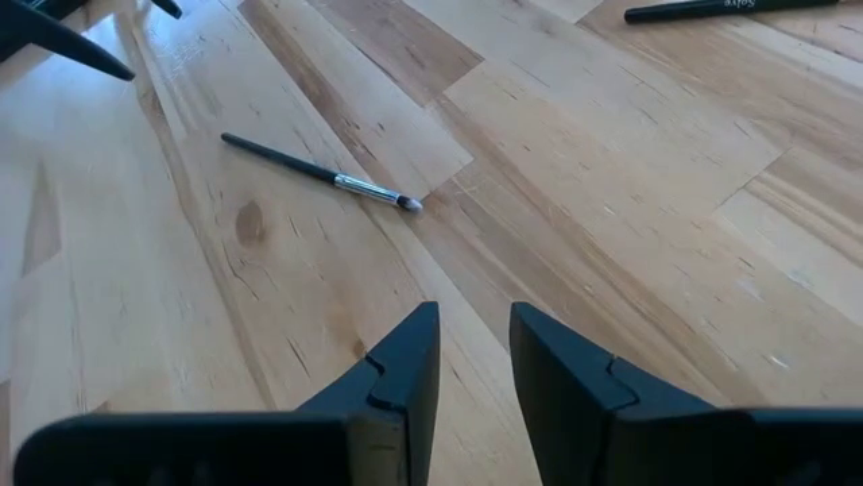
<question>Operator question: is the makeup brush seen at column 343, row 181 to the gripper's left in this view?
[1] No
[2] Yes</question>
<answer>2</answer>
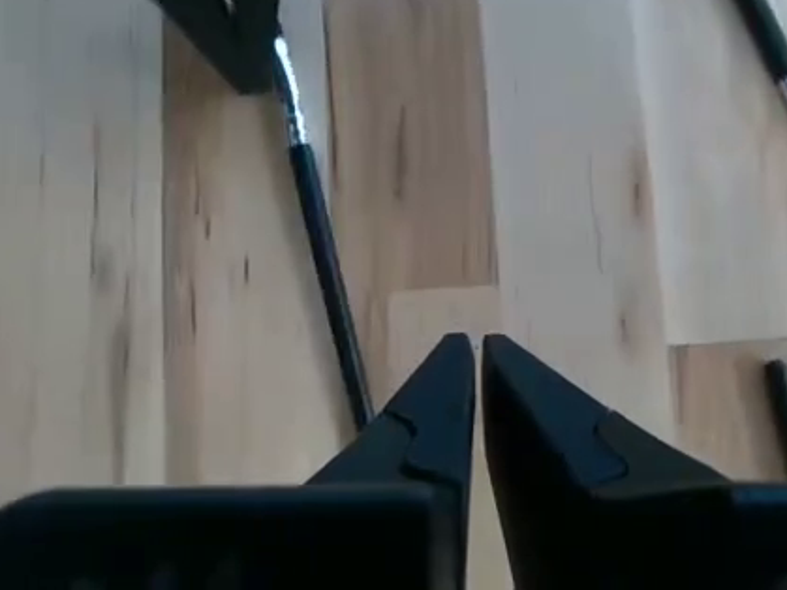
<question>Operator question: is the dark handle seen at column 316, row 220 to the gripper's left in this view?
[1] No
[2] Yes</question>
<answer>2</answer>
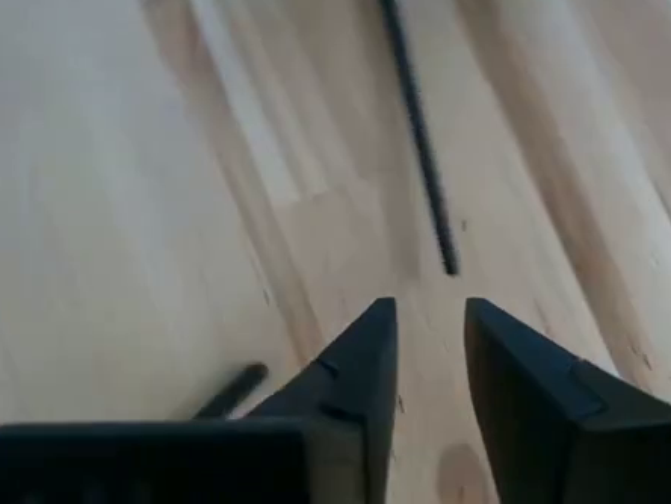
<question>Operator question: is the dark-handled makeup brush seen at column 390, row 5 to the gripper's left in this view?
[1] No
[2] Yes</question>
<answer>2</answer>
